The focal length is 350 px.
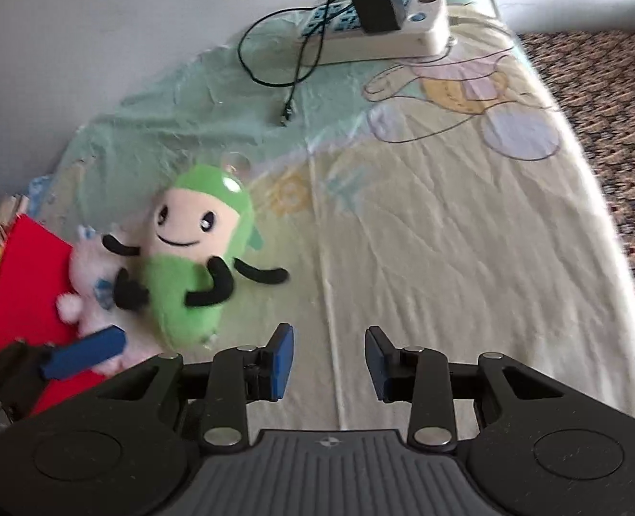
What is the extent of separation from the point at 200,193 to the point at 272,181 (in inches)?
3.23

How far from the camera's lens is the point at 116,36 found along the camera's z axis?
437 mm

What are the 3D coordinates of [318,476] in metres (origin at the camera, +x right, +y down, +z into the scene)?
(0.000, 0.034, 0.048)

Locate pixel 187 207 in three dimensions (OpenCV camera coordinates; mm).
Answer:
(-84, -32, 221)

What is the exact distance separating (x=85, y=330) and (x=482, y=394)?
0.861ft

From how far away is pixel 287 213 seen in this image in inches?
10.72

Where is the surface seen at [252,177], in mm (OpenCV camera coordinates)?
(-57, -70, 305)

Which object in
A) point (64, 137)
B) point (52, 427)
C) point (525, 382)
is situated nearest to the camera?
point (52, 427)

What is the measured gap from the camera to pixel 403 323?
20.3cm

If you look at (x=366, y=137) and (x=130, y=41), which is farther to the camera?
(x=130, y=41)

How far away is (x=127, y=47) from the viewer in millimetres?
462

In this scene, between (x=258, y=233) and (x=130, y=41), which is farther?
(x=130, y=41)

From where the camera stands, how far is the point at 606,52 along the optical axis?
1.157 feet

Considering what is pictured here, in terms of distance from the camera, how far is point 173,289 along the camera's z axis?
0.211m

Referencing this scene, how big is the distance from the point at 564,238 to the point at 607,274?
37 mm

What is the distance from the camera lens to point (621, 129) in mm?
305

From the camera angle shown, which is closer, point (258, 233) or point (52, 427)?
point (52, 427)

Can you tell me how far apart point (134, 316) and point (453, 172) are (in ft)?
0.840

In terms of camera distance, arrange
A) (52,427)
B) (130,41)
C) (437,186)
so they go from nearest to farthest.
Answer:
1. (52,427)
2. (437,186)
3. (130,41)

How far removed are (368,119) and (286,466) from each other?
0.918 ft

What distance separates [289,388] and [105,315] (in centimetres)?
14.7

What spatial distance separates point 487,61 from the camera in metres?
0.264

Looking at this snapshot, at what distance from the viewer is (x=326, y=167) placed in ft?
0.908
